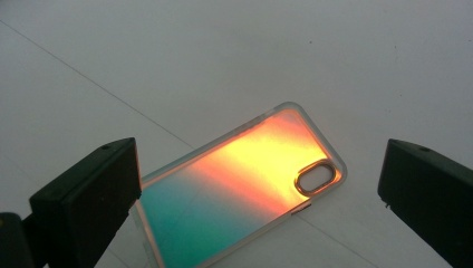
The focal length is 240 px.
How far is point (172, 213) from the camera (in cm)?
17.6
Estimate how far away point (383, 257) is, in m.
0.157
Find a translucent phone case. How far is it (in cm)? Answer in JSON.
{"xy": [225, 192], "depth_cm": 17.9}
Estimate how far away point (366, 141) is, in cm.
18.7
